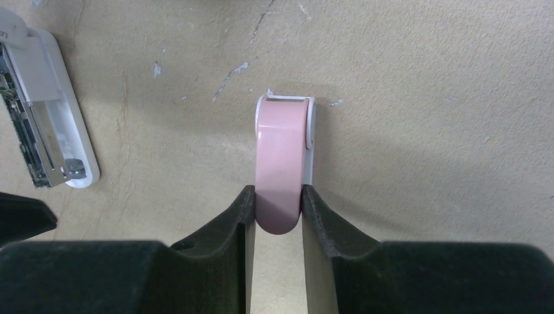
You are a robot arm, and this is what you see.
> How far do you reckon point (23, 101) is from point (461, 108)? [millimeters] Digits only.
240
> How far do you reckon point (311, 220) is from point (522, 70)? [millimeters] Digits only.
119
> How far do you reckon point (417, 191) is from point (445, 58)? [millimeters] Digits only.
68
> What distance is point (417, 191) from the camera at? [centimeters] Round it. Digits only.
15
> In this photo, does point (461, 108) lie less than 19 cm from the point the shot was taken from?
Yes
